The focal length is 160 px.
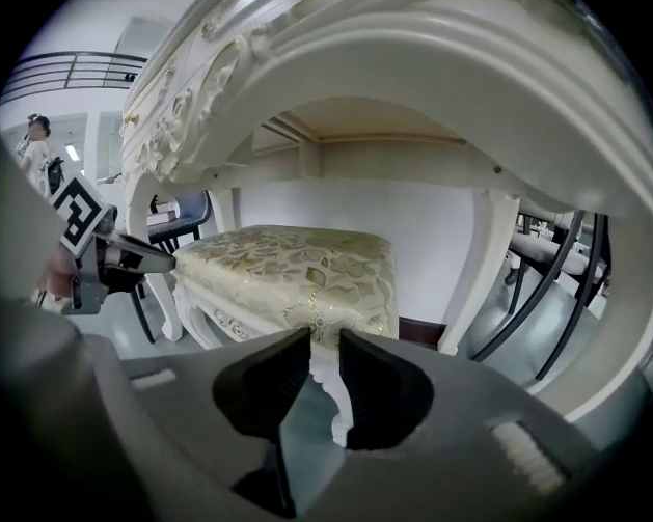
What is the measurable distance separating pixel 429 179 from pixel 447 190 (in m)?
0.059

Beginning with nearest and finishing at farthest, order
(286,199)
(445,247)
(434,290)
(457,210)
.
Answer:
(457,210) → (445,247) → (434,290) → (286,199)

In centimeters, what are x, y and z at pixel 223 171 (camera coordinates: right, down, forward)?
(-38.2, -32.9, 47.0)

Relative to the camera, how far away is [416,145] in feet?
1.049

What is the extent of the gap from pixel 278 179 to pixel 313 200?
0.146 meters

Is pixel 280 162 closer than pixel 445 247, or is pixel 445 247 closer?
pixel 445 247

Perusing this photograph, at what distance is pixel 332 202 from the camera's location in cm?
46.6

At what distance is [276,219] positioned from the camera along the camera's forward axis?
22.39 inches

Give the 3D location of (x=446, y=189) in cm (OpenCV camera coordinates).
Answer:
(32.0, -18.7, 33.4)

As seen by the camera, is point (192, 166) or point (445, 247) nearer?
point (192, 166)

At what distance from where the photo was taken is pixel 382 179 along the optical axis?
1.272 ft

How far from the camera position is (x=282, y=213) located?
548 mm

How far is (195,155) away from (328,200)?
418mm

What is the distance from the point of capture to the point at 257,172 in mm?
500

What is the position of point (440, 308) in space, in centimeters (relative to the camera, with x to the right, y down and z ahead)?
(37.9, 16.1, 44.7)

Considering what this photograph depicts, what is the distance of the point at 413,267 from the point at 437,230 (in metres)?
0.127

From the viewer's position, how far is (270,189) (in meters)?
0.530

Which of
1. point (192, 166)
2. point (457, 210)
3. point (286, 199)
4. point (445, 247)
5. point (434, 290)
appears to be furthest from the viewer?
point (286, 199)

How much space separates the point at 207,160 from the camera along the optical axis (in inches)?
3.49

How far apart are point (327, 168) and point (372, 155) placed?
0.137m

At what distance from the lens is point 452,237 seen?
1.211ft

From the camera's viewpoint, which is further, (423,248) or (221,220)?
(221,220)

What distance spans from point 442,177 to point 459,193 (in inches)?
2.43
